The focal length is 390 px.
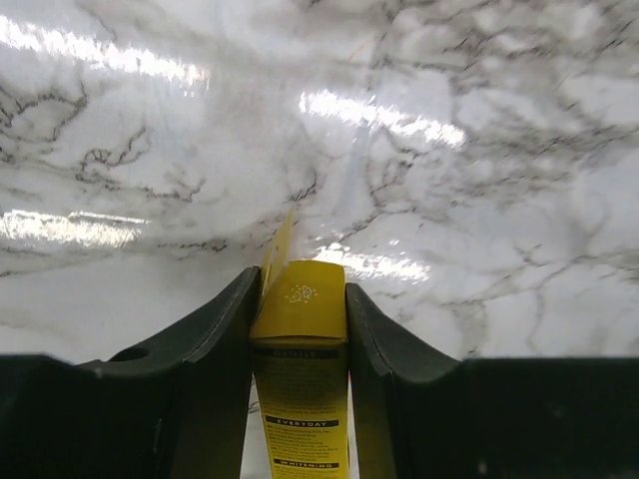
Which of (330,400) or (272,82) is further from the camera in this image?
(272,82)

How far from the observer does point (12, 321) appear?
17.3 centimetres

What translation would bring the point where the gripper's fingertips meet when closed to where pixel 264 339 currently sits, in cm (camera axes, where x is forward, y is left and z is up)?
(-2.8, 1.2, -1.1)

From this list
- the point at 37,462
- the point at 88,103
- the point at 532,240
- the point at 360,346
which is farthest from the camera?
the point at 532,240

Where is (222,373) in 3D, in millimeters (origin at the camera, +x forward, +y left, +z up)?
(81, 21, -27)

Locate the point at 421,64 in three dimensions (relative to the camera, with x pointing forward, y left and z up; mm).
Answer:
(187, -48, 86)

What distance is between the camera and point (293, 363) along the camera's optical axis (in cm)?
12.4

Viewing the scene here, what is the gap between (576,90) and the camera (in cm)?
21.2

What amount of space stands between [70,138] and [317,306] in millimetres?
124

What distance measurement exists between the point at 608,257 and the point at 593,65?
121 mm

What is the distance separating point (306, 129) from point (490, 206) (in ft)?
0.371

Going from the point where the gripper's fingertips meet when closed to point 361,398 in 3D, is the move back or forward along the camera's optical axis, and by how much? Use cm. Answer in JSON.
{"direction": "back", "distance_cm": 5.4}

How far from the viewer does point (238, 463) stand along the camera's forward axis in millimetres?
96

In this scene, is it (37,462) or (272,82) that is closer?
(37,462)

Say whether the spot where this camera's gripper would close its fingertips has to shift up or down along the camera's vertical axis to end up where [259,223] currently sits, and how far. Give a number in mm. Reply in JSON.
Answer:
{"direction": "up", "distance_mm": 29}

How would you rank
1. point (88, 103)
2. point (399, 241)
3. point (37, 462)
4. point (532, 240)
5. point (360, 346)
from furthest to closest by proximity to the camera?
point (532, 240) → point (399, 241) → point (88, 103) → point (360, 346) → point (37, 462)

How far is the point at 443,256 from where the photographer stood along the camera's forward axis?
22.0 cm

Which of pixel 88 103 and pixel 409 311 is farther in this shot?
pixel 409 311

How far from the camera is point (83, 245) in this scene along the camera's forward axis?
0.562ft

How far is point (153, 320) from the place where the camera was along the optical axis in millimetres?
189

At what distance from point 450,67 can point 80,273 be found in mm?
200

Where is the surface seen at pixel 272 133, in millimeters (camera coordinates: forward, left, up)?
(178, 23, 51)

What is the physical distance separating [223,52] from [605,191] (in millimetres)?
232

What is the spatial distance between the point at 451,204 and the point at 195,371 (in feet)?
0.573

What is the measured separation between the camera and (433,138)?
0.199 m

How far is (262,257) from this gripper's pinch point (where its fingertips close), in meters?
0.052

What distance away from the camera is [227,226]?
0.606 ft
